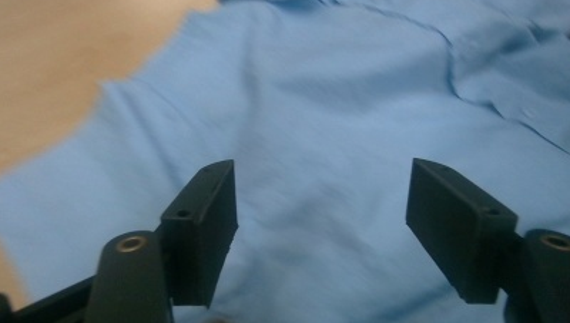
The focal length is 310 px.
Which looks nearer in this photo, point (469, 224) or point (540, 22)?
point (469, 224)

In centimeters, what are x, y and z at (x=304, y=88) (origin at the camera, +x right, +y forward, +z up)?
(1.3, 20.3, 4.8)

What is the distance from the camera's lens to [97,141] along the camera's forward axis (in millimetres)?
178

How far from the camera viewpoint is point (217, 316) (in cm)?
13.2

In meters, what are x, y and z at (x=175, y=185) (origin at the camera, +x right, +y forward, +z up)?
(-0.058, 0.164, -0.013)

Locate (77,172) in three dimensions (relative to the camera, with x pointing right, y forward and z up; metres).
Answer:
(-0.112, 0.167, -0.006)

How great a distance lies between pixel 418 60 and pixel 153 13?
0.205 m

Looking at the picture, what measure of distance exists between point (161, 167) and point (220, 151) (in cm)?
3.3

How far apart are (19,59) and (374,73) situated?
24.3 cm

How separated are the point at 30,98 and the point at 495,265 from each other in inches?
9.80

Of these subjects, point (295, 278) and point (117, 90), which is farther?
point (117, 90)

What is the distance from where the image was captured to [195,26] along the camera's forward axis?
0.235 m

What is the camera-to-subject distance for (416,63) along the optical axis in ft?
0.720

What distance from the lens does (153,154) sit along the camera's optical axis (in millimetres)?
174

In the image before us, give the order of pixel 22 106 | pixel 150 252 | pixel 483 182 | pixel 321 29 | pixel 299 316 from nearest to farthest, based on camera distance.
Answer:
pixel 150 252, pixel 299 316, pixel 483 182, pixel 22 106, pixel 321 29

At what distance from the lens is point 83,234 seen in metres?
0.149

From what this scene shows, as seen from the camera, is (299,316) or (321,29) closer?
(299,316)

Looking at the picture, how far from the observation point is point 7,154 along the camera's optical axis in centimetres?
17.2

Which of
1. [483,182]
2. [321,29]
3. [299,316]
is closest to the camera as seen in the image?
[299,316]

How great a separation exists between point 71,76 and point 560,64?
1.133ft

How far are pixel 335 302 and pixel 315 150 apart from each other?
8.1 cm

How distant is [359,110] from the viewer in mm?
195

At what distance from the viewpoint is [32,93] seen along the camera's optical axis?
0.196 meters
